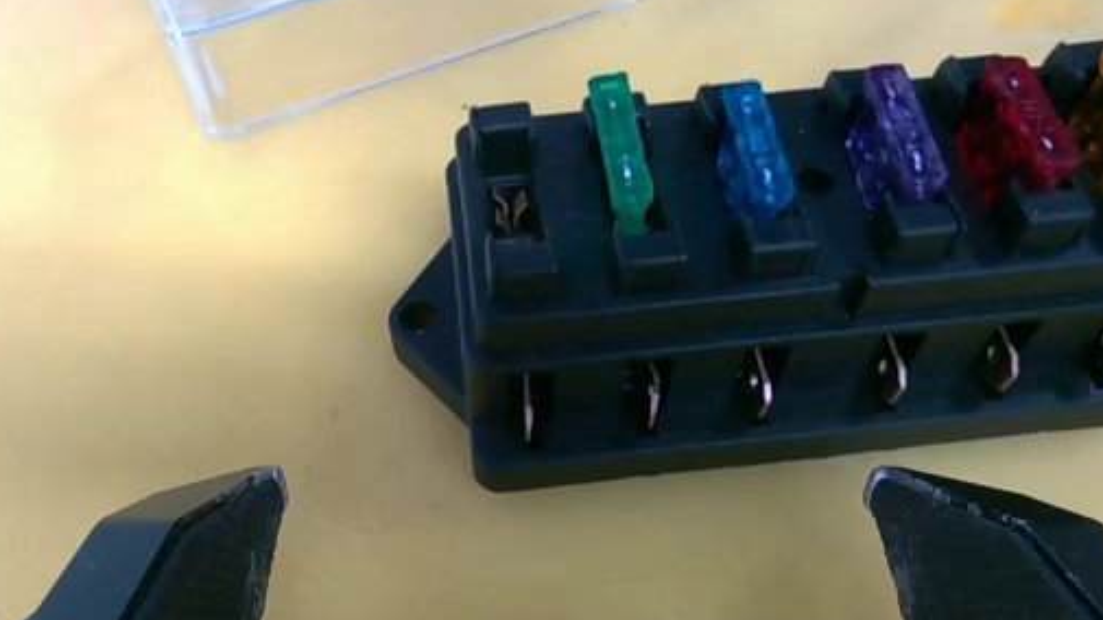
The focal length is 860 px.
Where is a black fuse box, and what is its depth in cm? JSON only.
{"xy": [717, 337], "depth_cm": 10.8}
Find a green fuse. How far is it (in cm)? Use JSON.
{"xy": [610, 92], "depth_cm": 11.4}
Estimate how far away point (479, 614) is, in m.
0.114
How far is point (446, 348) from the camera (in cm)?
12.5
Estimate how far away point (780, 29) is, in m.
0.168
